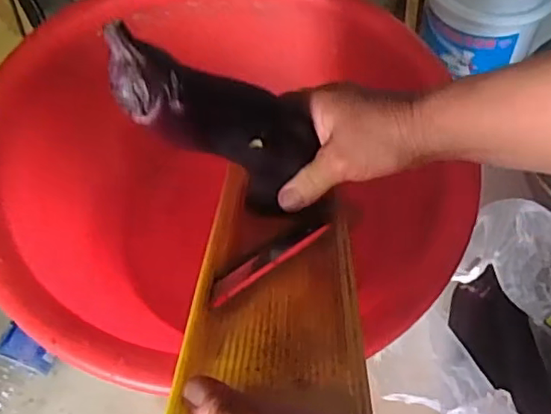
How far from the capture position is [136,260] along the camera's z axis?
0.511 meters

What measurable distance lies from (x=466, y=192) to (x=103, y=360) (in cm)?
25.7

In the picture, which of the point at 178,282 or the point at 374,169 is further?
the point at 178,282

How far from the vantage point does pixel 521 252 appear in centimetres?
59.4

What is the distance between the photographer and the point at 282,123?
1.278ft

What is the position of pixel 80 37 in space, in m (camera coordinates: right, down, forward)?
(-0.159, -0.138, 0.498)

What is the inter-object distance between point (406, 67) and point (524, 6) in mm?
381

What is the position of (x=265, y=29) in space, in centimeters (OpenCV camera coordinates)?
(-0.9, -16.3, 54.5)

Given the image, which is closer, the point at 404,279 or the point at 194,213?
the point at 404,279

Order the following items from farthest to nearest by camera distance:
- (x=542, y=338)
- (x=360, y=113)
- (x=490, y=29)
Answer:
(x=490, y=29)
(x=542, y=338)
(x=360, y=113)

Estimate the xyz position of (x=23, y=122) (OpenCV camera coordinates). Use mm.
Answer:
(-200, -67, 486)

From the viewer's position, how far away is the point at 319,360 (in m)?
0.307

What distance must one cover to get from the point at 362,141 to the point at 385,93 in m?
0.038

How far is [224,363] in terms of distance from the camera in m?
0.310

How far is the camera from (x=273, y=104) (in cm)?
39.3

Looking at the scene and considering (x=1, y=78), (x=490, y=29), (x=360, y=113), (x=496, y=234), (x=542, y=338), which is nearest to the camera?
(x=360, y=113)

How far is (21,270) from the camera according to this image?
38.0 centimetres

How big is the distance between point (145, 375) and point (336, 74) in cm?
32.2

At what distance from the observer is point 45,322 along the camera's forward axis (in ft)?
1.174

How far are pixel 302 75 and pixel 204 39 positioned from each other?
0.095m

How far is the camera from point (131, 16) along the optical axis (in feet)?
1.692

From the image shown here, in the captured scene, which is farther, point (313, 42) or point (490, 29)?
point (490, 29)

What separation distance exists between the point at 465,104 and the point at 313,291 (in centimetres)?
15.0
